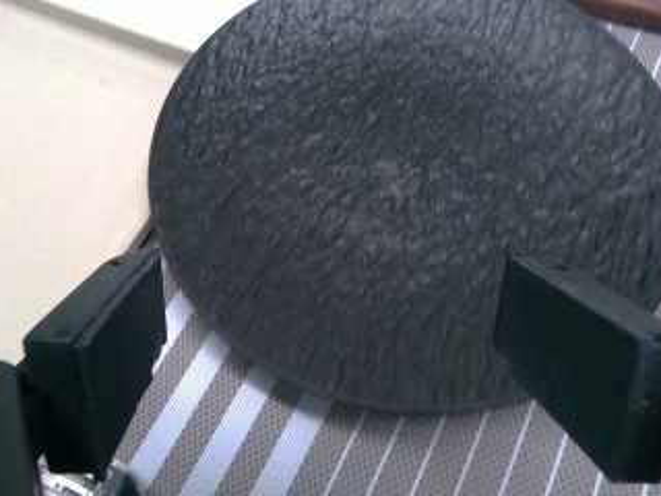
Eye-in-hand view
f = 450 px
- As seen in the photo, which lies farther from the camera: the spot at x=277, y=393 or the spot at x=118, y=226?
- The spot at x=118, y=226
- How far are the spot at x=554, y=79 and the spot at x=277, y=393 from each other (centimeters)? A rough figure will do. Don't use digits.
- Eighteen centimetres
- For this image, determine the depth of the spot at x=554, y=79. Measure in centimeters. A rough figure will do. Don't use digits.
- Twenty-one centimetres
